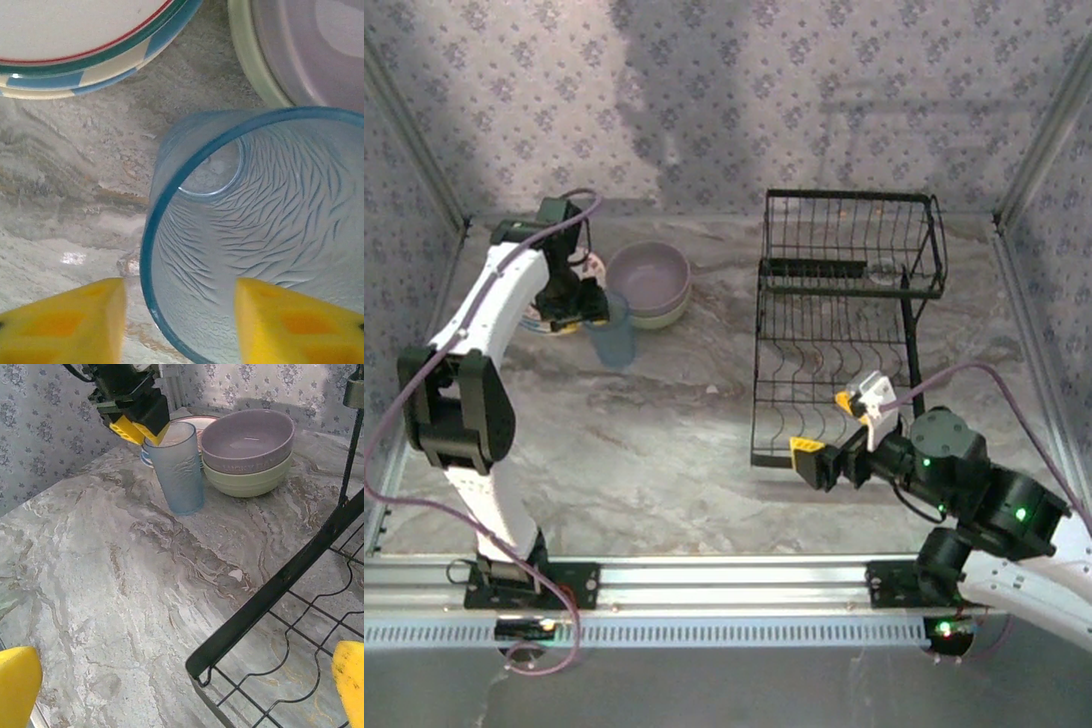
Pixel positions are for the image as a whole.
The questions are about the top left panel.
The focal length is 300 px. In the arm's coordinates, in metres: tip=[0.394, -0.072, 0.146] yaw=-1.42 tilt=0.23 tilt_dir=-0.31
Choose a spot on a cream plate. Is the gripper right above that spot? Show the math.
Cream plate: at (44, 30)
Where the gripper would land: (162, 188)
Error right in the picture ≈ -0.058 m
Error up in the picture ≈ 0.095 m
Picture right, in the arm's axes = (cos(yaw), sin(yaw)) = (cos(-1.42), sin(-1.42)) = (0.150, -0.989)
Picture up, in the arm's axes = (-sin(yaw), cos(yaw)) = (0.989, 0.150)
Move = error right * picture right + error up * picture up = -0.058 * (0.150, -0.989) + 0.095 * (0.989, 0.150) = (0.085, 0.072) m
Goal = tip + move = (0.394, -0.072) + (0.085, 0.072) = (0.479, 0.000) m
Distance to move = sqrt(0.085^2 + 0.072^2) = 0.111 m
Lined up (within 0.02 m)? 0.111 >= 0.02, so no
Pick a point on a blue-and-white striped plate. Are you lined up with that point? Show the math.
Blue-and-white striped plate: at (81, 79)
Where the gripper would land: (162, 188)
Error right in the picture ≈ -0.043 m
Error up in the picture ≈ 0.072 m
Picture right, in the arm's axes = (cos(yaw), sin(yaw)) = (cos(-1.42), sin(-1.42)) = (0.150, -0.989)
Picture up, in the arm's axes = (-sin(yaw), cos(yaw)) = (0.989, 0.150)
Move = error right * picture right + error up * picture up = -0.043 * (0.150, -0.989) + 0.072 * (0.989, 0.150) = (0.065, 0.053) m
Goal = tip + move = (0.394, -0.072) + (0.065, 0.053) = (0.459, -0.019) m
Distance to move = sqrt(0.065^2 + 0.053^2) = 0.084 m
Lined up (within 0.02 m)? 0.084 >= 0.02, so no
